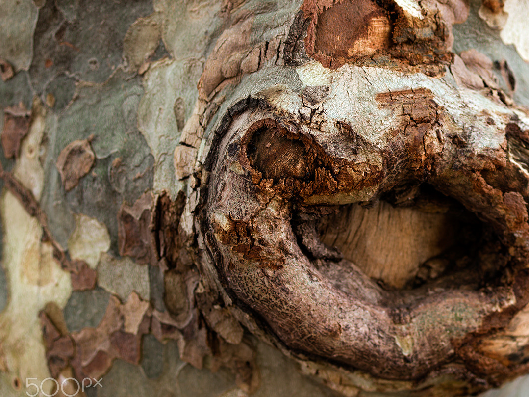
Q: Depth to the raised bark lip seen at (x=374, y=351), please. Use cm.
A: Around 27 cm.
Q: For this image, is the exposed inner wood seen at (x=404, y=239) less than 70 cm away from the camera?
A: Yes.
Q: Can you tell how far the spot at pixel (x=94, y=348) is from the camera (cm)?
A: Around 31 cm.
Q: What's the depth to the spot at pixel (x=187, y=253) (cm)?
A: Around 28 cm.
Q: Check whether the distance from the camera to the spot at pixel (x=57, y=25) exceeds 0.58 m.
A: No.
